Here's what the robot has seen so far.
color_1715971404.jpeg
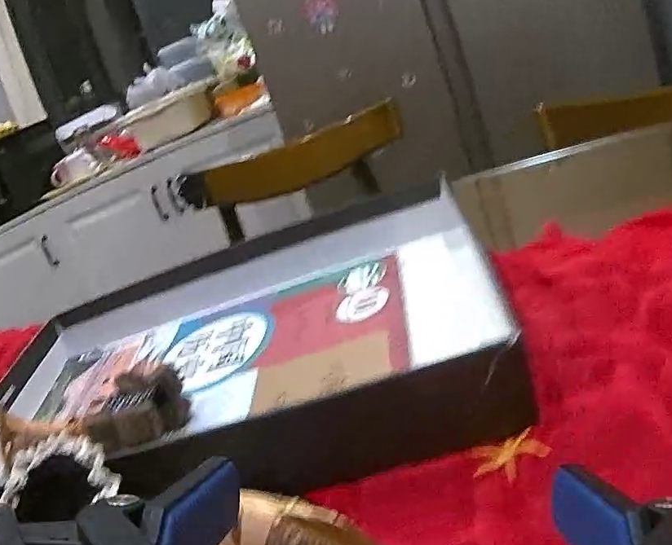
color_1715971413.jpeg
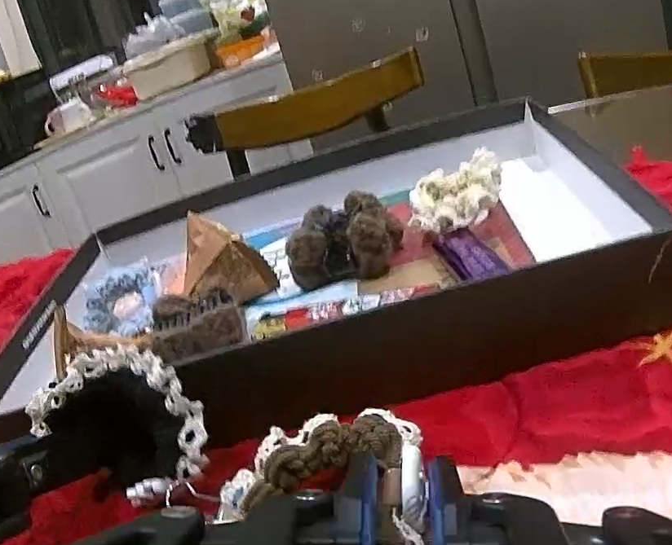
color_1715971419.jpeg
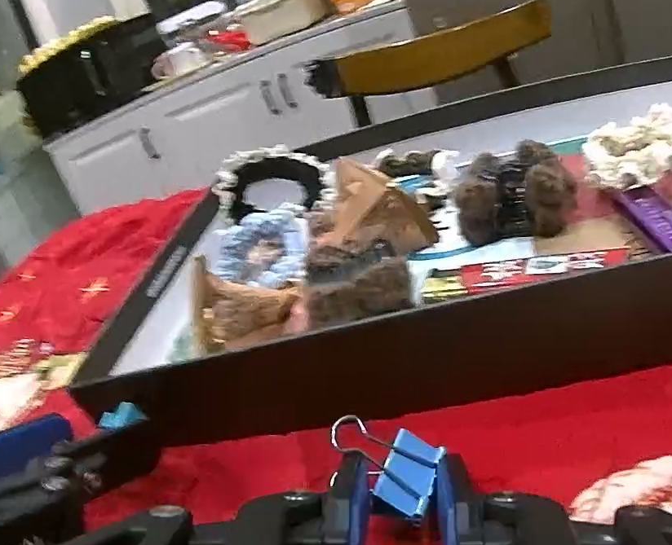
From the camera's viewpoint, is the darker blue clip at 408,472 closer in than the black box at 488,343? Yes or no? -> yes
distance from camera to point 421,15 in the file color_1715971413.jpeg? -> Close to 1.284 m.
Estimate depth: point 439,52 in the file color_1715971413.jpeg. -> 1.320 m, roughly.
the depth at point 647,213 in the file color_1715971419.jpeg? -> 0.224 m from the camera.
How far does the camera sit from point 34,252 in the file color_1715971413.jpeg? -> Point 34,252 in the file color_1715971413.jpeg sits about 1.948 m away.
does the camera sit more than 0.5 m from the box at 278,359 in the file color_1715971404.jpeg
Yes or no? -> no
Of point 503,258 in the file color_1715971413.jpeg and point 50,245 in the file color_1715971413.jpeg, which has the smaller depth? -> That's point 503,258 in the file color_1715971413.jpeg.
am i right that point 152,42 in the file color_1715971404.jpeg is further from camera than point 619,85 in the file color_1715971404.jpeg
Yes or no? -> yes
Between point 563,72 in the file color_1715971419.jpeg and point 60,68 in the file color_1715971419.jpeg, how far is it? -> Estimated: 1.598 m.
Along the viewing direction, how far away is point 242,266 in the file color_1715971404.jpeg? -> Approximately 0.427 m.
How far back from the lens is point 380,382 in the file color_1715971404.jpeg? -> Around 0.207 m.
